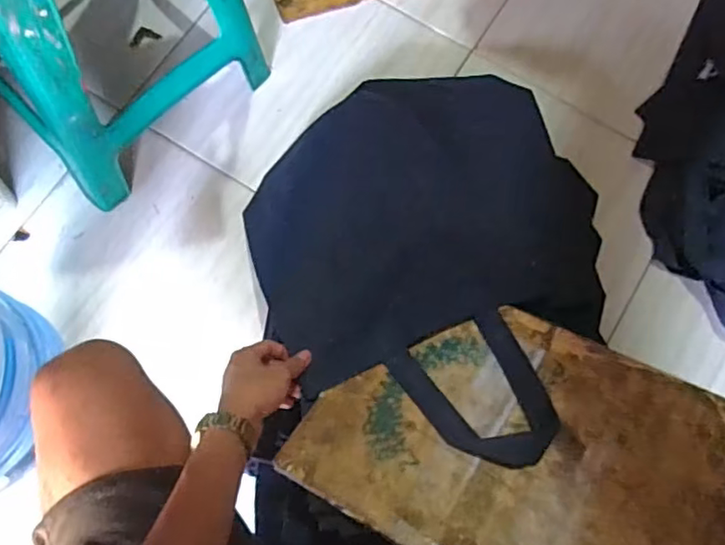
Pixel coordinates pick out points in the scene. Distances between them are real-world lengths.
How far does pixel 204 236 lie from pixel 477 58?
0.53 metres

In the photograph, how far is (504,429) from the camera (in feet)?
1.89

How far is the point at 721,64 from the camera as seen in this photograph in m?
1.00

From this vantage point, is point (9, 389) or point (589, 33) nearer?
point (9, 389)

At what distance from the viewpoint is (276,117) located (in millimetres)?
936

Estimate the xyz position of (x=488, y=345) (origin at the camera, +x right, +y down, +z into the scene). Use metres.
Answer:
(0.133, 0.080, 0.635)

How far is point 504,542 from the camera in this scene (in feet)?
1.68

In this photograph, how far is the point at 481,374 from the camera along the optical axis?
614 mm

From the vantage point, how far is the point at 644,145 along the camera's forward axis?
976 millimetres

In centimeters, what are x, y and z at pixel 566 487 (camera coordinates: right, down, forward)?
(18.6, 19.8, 53.9)

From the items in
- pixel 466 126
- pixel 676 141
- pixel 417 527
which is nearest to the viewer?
pixel 417 527

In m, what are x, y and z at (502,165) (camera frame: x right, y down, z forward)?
(0.184, -0.140, 0.806)

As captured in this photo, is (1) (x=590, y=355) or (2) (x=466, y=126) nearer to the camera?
(1) (x=590, y=355)

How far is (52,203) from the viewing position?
85.8 cm

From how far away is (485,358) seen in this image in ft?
2.05

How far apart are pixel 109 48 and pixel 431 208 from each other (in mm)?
596

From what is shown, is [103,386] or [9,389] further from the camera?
[9,389]

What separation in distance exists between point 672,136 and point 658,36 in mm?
190

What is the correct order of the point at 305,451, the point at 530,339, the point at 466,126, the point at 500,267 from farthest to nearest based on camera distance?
the point at 466,126 > the point at 500,267 > the point at 530,339 > the point at 305,451

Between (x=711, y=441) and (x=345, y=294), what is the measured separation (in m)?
0.39

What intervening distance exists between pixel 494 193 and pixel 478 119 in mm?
119

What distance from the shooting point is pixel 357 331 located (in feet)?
2.16

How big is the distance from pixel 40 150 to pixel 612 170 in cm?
87.4
